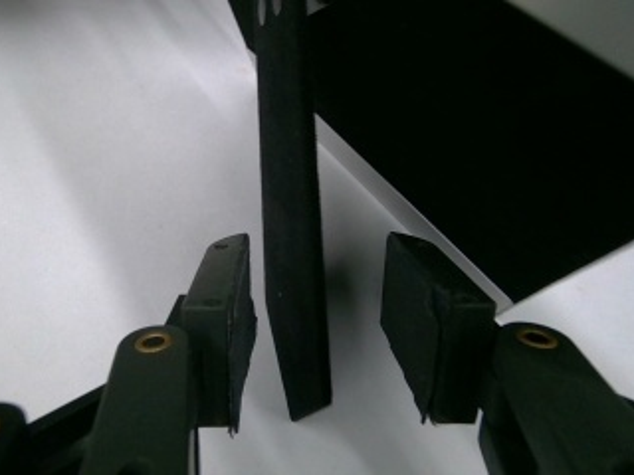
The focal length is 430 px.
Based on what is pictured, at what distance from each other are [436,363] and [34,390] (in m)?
0.155

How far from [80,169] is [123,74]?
0.203 feet

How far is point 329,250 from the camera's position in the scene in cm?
18.6

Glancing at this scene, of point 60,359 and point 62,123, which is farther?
point 62,123

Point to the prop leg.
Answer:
[292, 218]

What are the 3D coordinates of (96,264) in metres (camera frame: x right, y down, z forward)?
(-0.095, 0.012, 0.178)

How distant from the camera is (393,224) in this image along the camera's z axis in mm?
193

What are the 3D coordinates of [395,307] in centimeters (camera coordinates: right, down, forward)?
(1.7, 1.6, 9.8)

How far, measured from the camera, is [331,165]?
0.670 ft

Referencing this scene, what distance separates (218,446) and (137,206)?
108 millimetres

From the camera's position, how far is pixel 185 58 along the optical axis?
23.0 cm

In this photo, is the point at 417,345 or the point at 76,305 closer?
the point at 417,345

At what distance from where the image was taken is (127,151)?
0.664ft

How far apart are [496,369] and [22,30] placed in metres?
0.294

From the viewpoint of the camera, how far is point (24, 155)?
0.654ft

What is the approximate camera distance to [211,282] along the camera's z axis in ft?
0.259

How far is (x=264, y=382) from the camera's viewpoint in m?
0.161

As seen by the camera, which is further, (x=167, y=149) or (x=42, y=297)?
(x=167, y=149)
